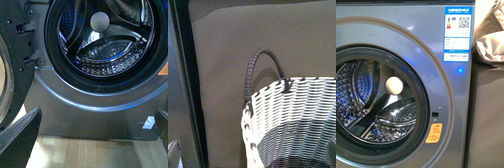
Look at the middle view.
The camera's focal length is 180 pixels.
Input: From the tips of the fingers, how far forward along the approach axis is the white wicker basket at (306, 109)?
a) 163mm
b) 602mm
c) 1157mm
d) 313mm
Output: d
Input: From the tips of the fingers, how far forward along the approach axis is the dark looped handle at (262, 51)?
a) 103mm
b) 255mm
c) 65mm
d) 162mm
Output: b
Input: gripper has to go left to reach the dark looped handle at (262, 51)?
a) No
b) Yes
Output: a
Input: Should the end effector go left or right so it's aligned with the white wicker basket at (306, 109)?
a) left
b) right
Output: b
